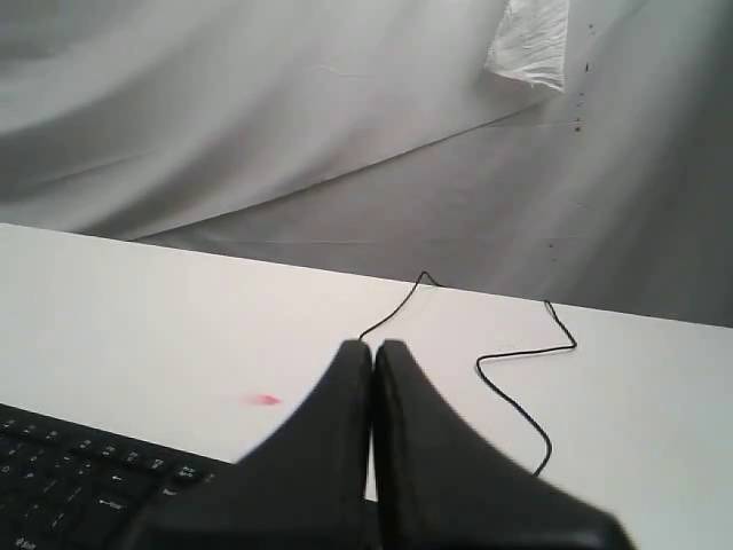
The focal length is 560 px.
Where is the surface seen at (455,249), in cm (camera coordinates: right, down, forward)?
(20.5, -0.5, 129.1)

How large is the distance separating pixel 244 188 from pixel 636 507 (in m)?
1.095

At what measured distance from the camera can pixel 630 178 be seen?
3.848ft

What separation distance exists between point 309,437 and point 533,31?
1.122 m

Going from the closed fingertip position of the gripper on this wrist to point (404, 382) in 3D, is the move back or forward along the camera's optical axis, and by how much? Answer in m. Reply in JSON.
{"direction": "back", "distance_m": 0.025}

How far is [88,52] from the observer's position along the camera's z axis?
1277 mm

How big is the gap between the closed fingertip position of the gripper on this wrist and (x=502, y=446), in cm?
36.6

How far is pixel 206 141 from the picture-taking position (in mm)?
1300

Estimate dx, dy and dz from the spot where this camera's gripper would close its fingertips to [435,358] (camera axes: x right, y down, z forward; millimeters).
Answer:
(69, 73, 447)

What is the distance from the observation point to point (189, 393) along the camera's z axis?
49.6 cm

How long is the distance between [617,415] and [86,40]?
1.297m

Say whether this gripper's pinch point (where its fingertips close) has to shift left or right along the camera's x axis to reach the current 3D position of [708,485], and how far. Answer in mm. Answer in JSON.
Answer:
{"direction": "right", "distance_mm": 252}

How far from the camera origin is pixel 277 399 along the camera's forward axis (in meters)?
0.493

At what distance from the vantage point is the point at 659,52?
1086 millimetres

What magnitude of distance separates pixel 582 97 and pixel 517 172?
190 millimetres

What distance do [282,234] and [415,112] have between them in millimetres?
428

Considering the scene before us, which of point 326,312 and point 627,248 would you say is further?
point 627,248

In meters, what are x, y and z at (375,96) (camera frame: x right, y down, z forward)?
(0.019, -0.328, 1.197)

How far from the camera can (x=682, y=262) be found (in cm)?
121.6

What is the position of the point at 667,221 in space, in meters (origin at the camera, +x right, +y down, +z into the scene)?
(0.630, -0.062, 1.192)

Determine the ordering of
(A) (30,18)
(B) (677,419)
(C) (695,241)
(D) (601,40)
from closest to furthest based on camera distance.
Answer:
1. (B) (677,419)
2. (D) (601,40)
3. (C) (695,241)
4. (A) (30,18)

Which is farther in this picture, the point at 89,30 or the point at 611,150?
the point at 89,30

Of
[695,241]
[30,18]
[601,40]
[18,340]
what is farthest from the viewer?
[30,18]

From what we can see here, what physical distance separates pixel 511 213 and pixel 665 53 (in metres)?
0.417

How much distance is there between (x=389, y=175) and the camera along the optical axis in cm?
125.6

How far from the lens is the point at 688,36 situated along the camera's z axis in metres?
1.069

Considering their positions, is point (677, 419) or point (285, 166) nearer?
point (677, 419)
